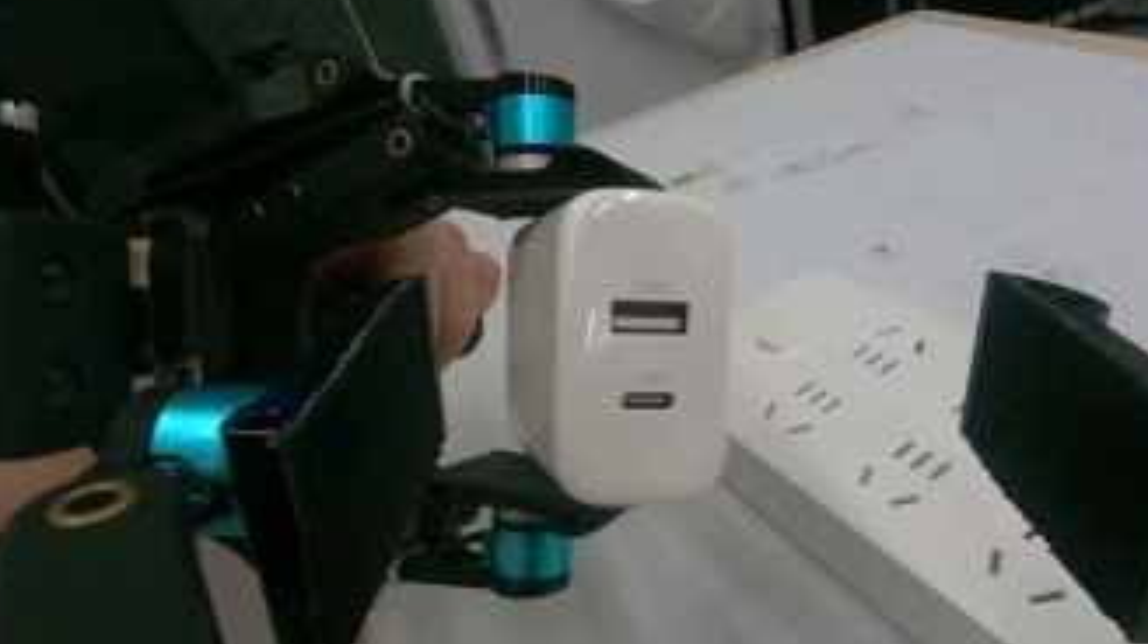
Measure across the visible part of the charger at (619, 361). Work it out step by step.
Actual size: about 4.6 cm
Endpoints: (619, 190), (619, 502)
Size in pixels = 502 - 190 = 312 px
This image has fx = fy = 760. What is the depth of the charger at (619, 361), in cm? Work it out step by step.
Depth = focal length * actual size / size in pixels = 760 * 4.6 / 312 = 11.2 cm
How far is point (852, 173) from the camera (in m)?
0.439
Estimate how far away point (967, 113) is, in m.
0.465
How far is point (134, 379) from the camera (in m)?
0.150
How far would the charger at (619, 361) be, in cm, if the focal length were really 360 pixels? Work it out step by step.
Depth = focal length * actual size / size in pixels = 360 * 4.6 / 312 = 5.3 cm
